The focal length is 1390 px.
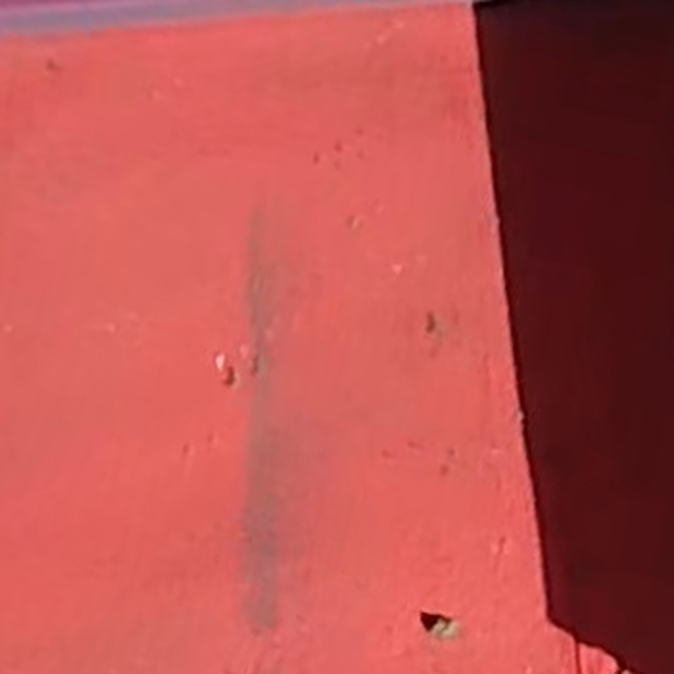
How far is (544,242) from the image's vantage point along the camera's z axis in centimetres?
70.8

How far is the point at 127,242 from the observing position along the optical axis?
2.441 ft

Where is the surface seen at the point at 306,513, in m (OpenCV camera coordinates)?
(-0.014, 0.083, 0.658)

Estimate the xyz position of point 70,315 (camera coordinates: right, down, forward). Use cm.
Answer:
(-13.5, -1.0, 72.6)

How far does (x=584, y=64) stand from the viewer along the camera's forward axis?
750 millimetres

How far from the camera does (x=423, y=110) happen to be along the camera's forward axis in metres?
0.76

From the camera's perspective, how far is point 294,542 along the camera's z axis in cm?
65.3

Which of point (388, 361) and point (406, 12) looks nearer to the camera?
point (388, 361)

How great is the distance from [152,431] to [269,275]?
3.91 inches

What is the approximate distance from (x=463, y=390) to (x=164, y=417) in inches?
5.78

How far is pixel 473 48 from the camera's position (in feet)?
2.53

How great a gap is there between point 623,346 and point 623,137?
12.3 cm

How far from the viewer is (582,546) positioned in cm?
62.8

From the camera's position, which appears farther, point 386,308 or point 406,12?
point 406,12

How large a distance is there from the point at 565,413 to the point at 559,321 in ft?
0.17

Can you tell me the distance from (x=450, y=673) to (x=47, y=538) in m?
0.20

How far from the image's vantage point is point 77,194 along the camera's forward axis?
0.76 meters

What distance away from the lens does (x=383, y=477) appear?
2.170 feet

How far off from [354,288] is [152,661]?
20.7 cm

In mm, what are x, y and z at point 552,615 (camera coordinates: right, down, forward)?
(97, 125, 618)
